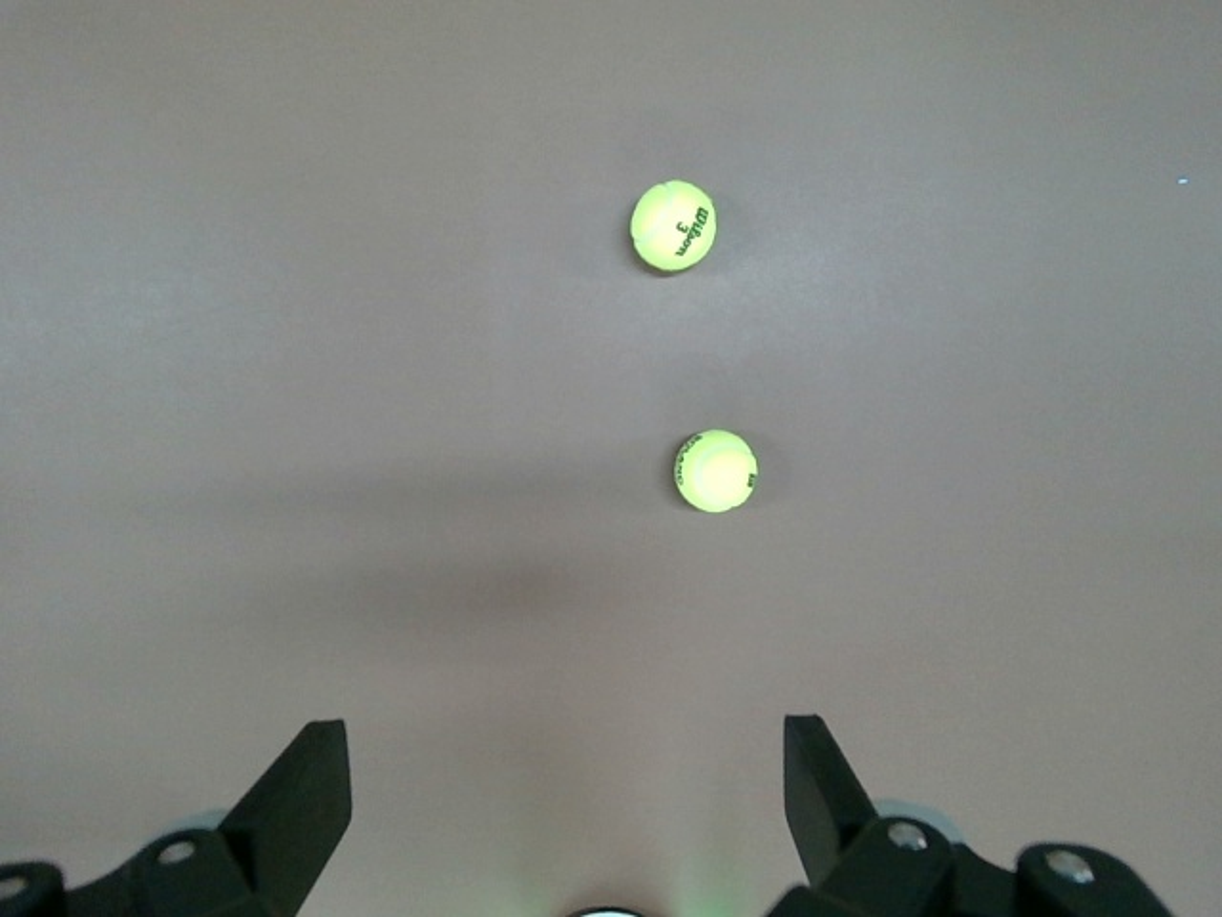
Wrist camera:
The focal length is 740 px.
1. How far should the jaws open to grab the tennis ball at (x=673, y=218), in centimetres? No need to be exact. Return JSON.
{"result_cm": 7}
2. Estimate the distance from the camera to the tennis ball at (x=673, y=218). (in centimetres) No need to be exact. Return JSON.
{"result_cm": 56}
